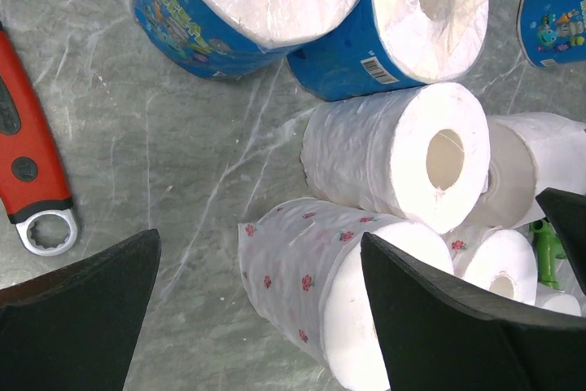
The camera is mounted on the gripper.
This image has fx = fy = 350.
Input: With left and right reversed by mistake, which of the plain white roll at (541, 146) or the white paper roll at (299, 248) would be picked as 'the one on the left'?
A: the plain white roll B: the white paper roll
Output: A: the plain white roll
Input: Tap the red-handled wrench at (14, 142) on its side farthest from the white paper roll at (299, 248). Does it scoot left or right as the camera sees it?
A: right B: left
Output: A: right
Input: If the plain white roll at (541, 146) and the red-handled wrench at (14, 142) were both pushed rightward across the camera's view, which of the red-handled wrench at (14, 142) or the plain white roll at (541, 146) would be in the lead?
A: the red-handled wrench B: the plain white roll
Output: B: the plain white roll
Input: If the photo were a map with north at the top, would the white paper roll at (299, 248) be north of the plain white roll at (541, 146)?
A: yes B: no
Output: B: no
